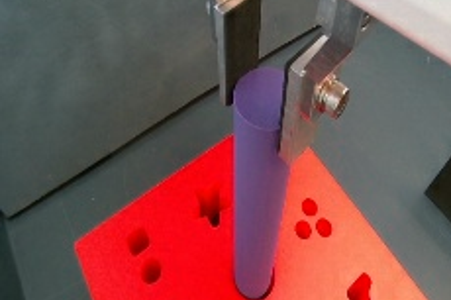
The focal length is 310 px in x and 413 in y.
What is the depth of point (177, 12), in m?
0.379
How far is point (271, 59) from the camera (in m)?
0.464
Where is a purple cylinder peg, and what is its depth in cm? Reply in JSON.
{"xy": [259, 177], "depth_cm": 15.5}
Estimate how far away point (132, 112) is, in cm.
37.5
